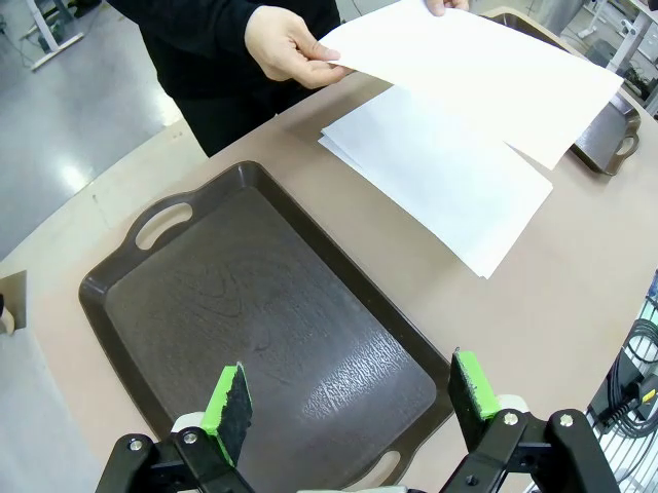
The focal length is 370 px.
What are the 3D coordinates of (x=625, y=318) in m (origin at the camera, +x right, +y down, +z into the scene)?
(0.452, 0.096, 0.416)

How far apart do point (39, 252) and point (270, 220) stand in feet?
4.563

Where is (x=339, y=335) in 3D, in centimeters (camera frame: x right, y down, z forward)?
(2.0, 8.9, 40.1)

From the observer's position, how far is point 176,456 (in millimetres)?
85

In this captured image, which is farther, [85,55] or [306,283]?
[85,55]

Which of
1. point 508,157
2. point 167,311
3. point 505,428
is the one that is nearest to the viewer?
point 505,428

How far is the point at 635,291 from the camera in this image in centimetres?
43.2

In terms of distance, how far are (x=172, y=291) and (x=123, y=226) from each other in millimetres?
121

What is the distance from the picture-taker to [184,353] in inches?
14.71

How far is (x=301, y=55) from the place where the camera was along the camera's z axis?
33.3 centimetres

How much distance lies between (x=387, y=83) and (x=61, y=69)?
91.14 inches

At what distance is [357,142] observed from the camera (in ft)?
1.684

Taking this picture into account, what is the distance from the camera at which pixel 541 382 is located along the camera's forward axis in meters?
0.392

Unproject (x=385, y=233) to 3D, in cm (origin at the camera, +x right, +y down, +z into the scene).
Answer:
(8.1, -2.6, 47.0)

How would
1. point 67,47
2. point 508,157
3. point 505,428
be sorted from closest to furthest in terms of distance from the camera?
point 505,428 < point 508,157 < point 67,47

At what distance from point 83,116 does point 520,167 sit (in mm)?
1974

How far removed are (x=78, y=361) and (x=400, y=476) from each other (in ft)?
1.265

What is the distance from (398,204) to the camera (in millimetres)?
482

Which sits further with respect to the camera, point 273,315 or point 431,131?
point 431,131

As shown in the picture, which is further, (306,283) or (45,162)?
(45,162)

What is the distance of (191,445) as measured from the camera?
0.086 metres

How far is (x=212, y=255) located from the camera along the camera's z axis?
427 millimetres

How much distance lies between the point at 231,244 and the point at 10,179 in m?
1.802
